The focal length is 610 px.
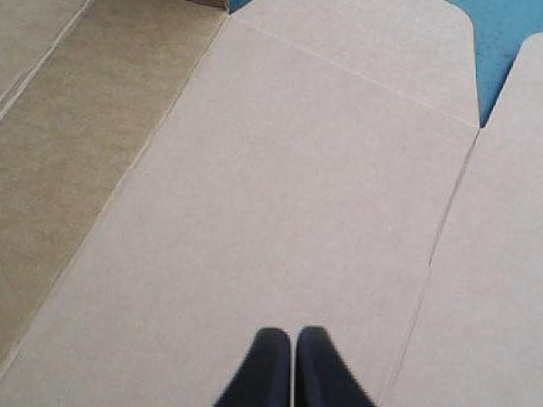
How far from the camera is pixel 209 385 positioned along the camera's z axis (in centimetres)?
32.7

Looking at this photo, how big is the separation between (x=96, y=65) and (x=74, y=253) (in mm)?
130

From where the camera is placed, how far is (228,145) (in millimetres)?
389

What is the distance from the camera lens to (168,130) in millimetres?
390

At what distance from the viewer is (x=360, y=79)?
0.42 metres

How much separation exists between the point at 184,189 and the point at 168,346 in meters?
0.10

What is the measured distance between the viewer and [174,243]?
0.36 metres

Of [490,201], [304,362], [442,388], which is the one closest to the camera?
[304,362]

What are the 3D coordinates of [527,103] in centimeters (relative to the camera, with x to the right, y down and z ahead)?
(17.3, -6.7, 41.6)

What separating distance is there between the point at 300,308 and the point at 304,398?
0.26 metres

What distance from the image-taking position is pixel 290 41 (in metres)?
0.43

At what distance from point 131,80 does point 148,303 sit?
5.92 inches

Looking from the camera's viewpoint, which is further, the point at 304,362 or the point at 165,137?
the point at 165,137

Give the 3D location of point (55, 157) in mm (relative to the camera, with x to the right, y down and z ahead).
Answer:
(-130, -28, 376)

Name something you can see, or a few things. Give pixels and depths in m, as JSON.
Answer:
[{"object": "wide lid panel", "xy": [260, 189], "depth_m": 0.378}]

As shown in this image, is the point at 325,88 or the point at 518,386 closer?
the point at 518,386

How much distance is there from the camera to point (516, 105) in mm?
415

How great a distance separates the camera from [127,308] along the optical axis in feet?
1.12
